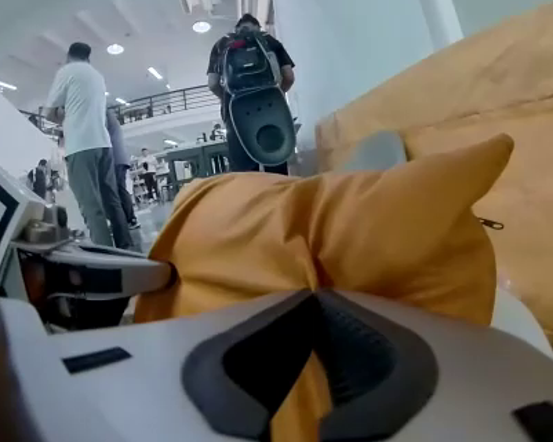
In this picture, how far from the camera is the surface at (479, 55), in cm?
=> about 25.8 cm
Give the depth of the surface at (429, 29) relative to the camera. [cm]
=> about 38.1 cm
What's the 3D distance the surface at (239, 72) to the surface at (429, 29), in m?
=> about 0.970 m
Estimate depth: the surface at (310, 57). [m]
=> about 1.370 m
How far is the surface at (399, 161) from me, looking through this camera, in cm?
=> about 58.6 cm
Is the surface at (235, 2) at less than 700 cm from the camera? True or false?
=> true
